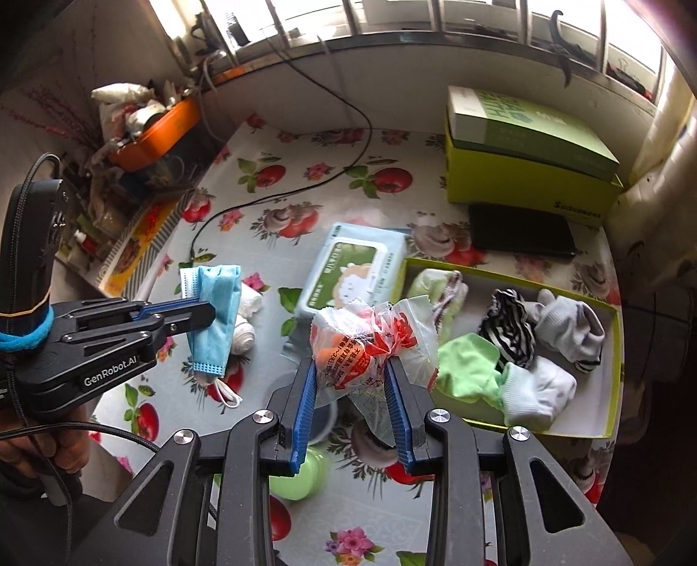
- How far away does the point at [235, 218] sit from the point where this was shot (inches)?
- The depth is 17.5 inches.
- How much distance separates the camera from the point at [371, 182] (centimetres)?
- Roughly 40.9 centimetres.
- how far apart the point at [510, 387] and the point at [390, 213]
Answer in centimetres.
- Around 27.7 centimetres, point to point.
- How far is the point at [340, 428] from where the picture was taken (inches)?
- The depth is 10.1 inches.
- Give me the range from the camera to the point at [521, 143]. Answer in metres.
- The point at [521, 143] sits about 0.229 metres away.
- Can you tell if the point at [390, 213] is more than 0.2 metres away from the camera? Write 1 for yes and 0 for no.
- 1
